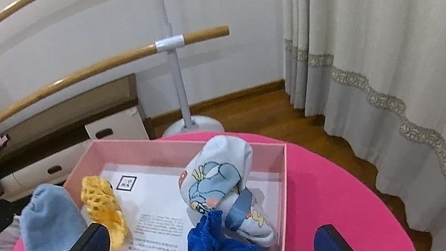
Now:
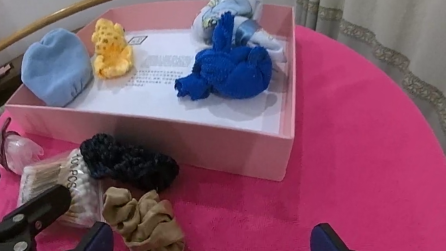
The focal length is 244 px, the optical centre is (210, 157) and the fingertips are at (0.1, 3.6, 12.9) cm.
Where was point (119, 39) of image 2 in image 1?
[109, 203]
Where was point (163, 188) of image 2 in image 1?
out of view
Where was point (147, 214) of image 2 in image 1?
out of view
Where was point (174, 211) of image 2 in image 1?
out of view
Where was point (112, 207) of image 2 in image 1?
out of view
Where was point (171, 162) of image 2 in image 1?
out of view
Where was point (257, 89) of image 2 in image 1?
out of view
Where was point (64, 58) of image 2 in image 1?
[60, 225]
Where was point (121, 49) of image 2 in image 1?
[112, 212]
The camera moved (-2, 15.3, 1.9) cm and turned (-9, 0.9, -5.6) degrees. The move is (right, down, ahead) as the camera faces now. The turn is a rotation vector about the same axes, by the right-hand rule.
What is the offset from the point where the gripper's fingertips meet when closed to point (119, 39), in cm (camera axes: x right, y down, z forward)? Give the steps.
Same point in image 1: (109, 203)
Lens distortion: too large to triangulate
Depth ≈ 27.2 cm
Right of the camera ≈ -11.6 cm
Down from the camera ≈ -15.2 cm
Offset = (right, down, depth) − fingertips = (-11.6, -15.2, 27.2) − (0.1, 3.6, 12.9) = (-11.7, -18.8, 14.3) cm
Between the fingers? no
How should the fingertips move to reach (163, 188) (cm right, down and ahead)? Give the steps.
Same point in image 1: out of view, so can't triangulate
Depth ≈ 17.3 cm
Right of the camera = (x − centre x) × depth ÷ focal length = (163 − 210) × 17.3 ÷ 244 = -3.3 cm
Down from the camera = (y − centre y) × depth ÷ focal length = (188 − 157) × 17.3 ÷ 244 = 2.2 cm
Offset = (right, down, depth) − fingertips = (-3.3, 2.2, 17.3) − (0.1, 3.6, 12.9) = (-3.4, -1.4, 4.4) cm
Between the fingers? no
